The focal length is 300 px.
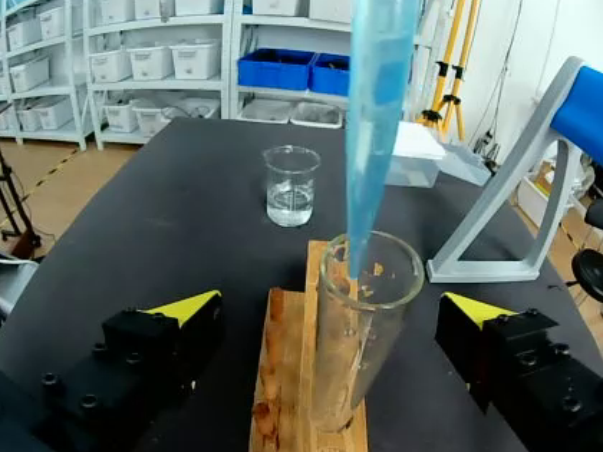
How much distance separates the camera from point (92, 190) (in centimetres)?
162.4

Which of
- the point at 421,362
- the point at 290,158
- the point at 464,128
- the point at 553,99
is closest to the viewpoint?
the point at 553,99

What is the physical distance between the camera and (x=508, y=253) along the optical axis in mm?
358

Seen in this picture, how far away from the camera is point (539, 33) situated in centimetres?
151.9

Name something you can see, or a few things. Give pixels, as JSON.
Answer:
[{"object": "test tube", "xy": [356, 345]}]

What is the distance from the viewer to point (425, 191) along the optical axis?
46.2cm

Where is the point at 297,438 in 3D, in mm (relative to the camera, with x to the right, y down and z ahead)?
(-7, 152, 177)

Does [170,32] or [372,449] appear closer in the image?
[372,449]

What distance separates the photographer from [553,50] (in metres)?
1.579

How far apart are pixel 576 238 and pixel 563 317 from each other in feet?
6.972

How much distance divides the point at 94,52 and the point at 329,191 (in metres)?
2.528

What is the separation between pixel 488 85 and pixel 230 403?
2.610 m

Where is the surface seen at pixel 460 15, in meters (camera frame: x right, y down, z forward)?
(0.783, -1.051, 1.094)

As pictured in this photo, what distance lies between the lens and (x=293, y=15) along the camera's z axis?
4.387ft

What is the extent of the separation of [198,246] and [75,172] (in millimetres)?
2140

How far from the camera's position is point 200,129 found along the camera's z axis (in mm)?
585

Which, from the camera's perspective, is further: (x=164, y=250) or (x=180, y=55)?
(x=180, y=55)

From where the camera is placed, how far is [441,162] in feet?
1.464
